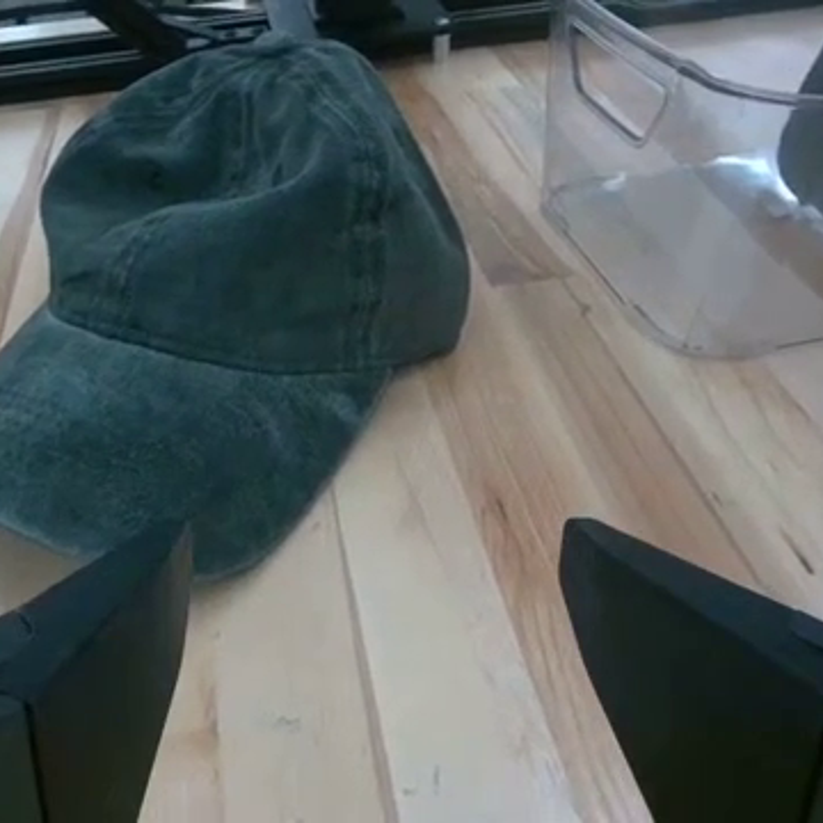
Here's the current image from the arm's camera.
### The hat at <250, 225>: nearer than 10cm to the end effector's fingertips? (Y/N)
N

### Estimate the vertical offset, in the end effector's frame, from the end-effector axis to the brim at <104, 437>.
3.1cm down

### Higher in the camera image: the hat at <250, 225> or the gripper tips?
the hat at <250, 225>

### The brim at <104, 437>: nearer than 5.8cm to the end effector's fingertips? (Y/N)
N

